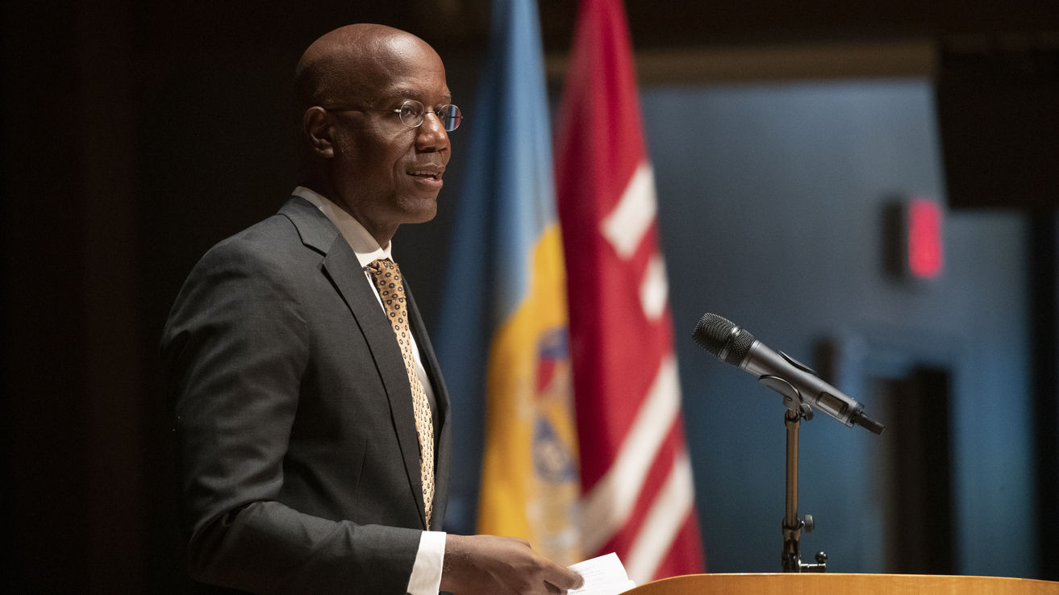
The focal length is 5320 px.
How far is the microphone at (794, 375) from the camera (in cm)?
606.0
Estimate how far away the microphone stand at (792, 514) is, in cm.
603.8
